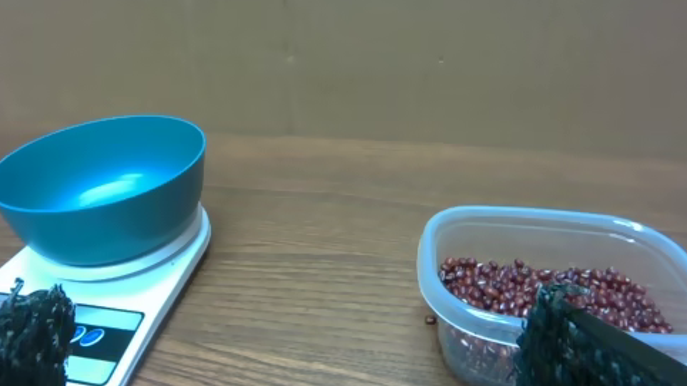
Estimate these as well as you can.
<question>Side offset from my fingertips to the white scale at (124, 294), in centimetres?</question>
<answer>13.2 cm left.</answer>
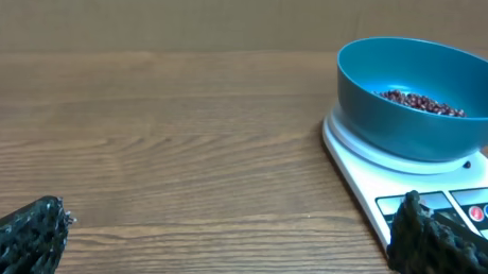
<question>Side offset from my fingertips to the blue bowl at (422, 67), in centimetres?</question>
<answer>22.1 cm right.</answer>
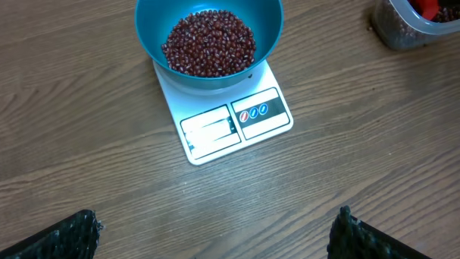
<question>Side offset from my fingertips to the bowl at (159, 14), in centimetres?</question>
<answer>7.5 cm left.</answer>
